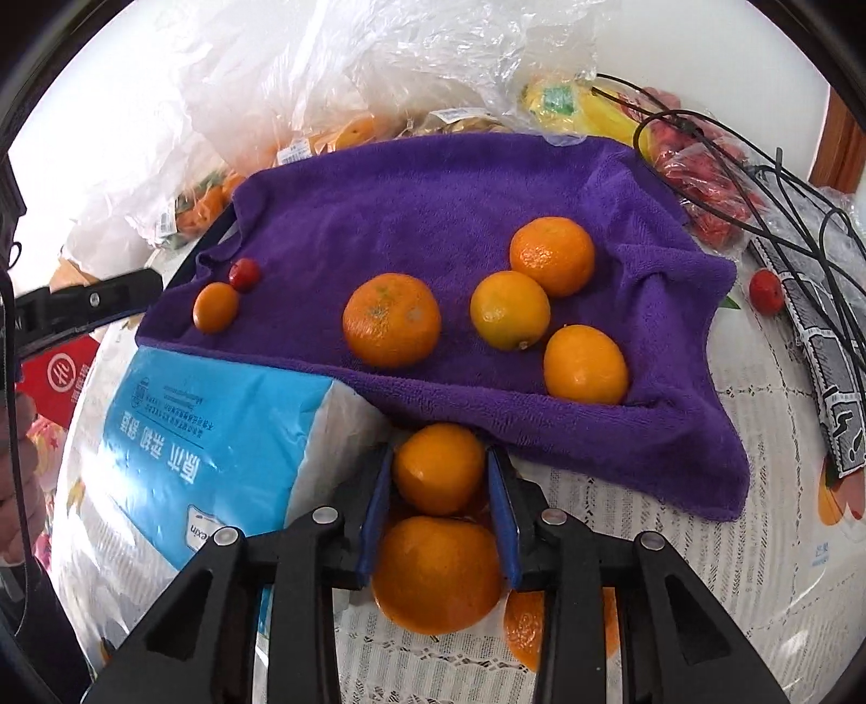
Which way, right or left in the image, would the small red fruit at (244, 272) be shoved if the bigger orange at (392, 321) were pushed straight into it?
left
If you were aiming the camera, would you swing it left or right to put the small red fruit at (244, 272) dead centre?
left
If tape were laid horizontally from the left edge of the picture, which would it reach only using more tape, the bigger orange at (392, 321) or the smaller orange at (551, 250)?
the smaller orange
